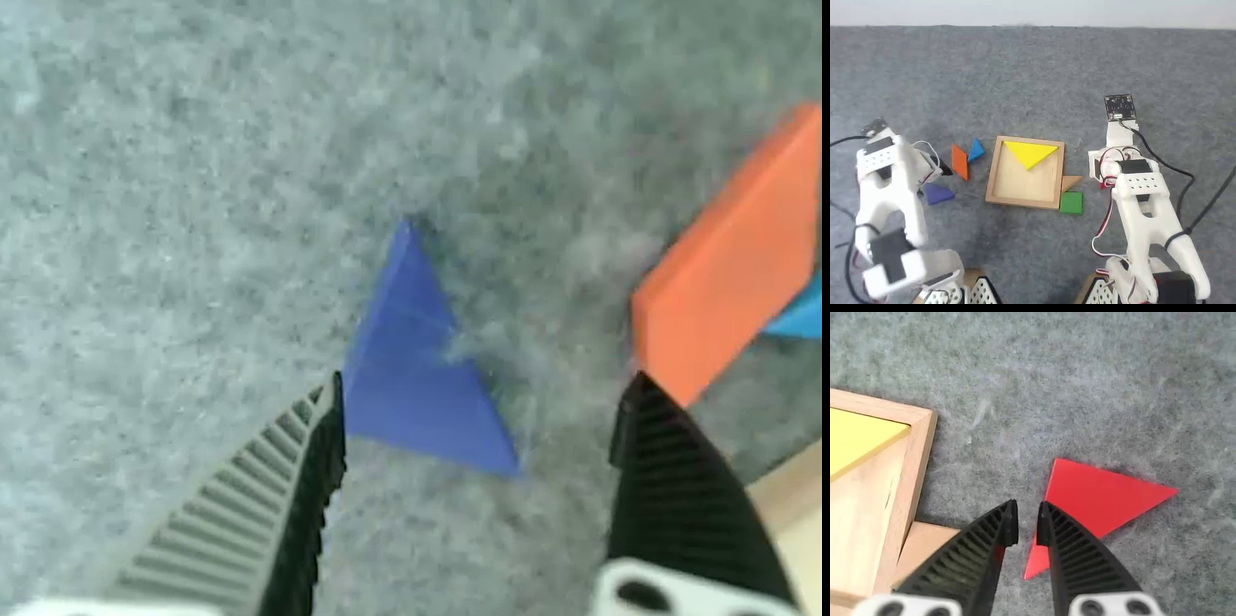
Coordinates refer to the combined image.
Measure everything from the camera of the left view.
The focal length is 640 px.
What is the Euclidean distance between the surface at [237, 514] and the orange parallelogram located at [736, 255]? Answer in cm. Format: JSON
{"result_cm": 10.5}
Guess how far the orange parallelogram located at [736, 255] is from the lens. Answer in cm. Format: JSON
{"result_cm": 13.0}
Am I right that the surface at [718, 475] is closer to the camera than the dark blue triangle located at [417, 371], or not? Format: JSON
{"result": true}
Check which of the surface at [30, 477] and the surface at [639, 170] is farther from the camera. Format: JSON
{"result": "surface at [30, 477]"}
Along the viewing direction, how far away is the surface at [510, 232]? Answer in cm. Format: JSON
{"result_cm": 13.4}
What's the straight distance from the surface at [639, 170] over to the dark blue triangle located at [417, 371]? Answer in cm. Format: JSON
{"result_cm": 6.3}
